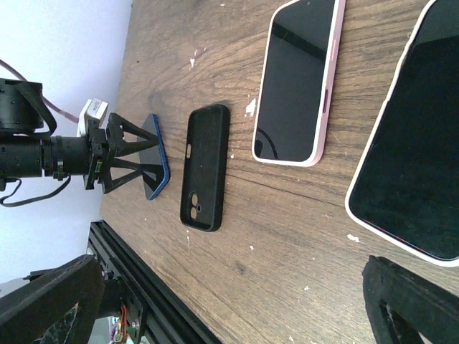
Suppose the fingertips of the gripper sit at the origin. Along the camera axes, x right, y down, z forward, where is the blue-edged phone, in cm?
(-12.0, -4.0, 36.0)
